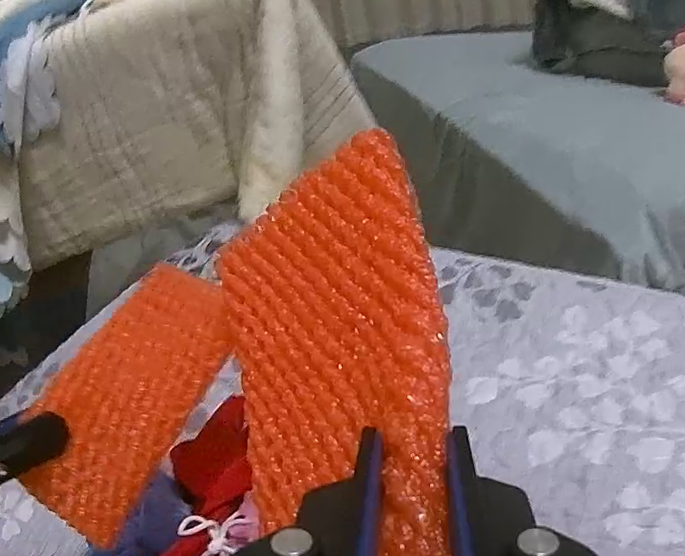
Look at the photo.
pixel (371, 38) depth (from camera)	2393 mm
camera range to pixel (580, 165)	706 mm
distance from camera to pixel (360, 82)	1899 mm
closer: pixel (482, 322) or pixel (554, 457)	pixel (554, 457)
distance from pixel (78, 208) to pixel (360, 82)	1518 mm
